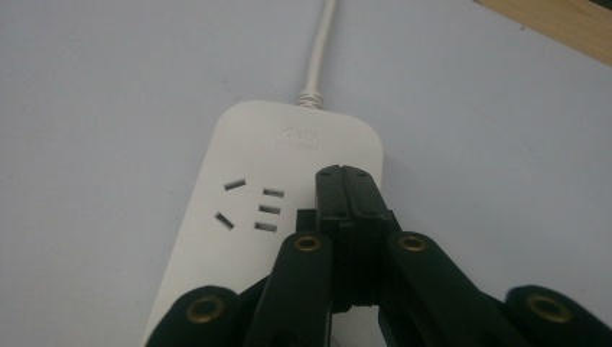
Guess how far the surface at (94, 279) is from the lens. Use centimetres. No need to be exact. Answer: 12
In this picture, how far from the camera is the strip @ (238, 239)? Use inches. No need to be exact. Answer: 4
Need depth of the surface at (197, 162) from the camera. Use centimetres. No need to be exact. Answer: 15
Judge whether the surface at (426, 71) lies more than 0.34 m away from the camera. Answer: Nope.
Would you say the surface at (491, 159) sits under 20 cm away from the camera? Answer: Yep.
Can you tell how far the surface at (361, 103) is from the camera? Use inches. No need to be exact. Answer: 7
